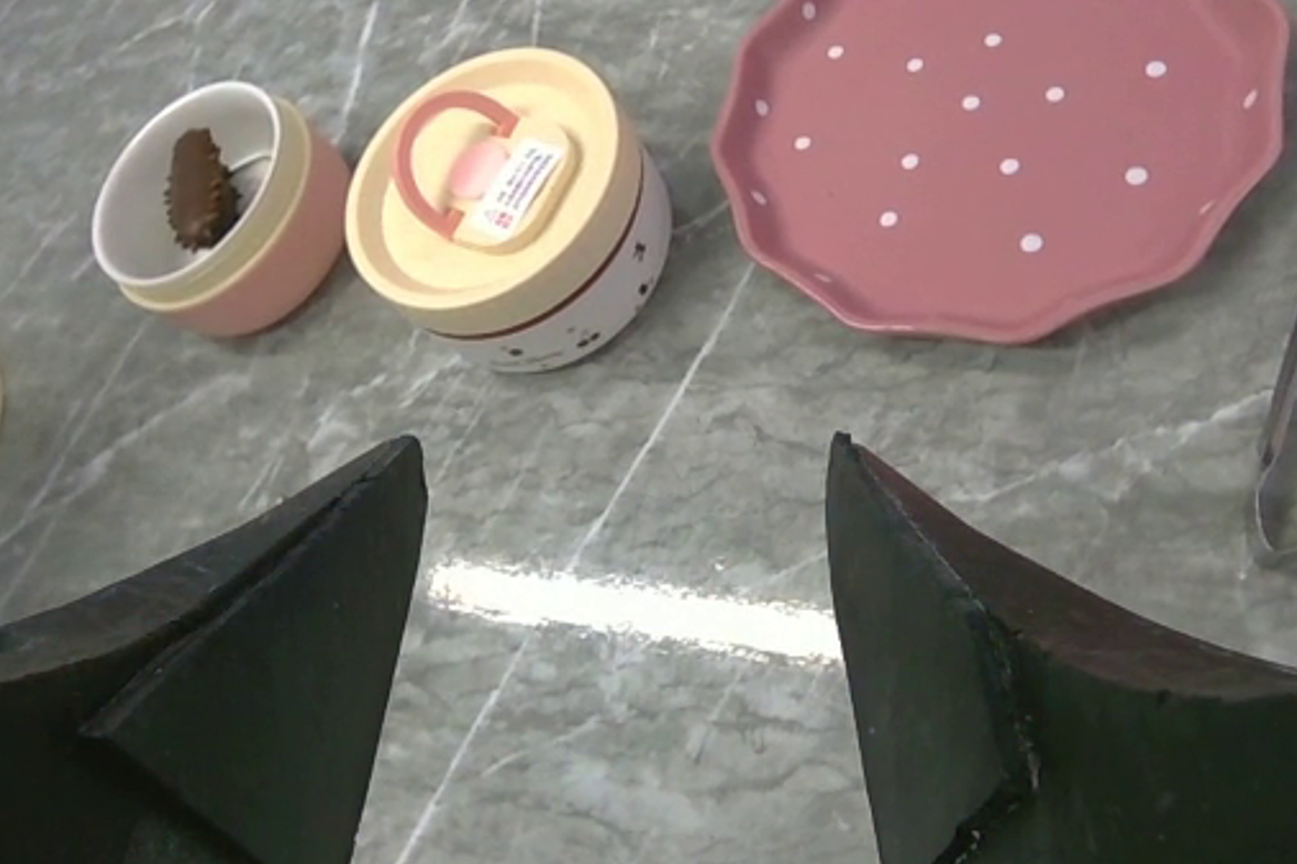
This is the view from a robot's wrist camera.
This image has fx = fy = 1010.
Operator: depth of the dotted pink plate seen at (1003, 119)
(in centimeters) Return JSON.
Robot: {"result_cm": 36.6}
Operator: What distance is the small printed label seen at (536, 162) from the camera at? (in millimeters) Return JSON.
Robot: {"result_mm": 366}
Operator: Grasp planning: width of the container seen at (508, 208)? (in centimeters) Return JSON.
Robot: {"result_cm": 12.1}
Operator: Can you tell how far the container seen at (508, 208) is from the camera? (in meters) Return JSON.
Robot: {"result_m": 0.362}
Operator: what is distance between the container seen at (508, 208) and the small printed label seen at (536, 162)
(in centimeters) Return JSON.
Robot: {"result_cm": 2.0}
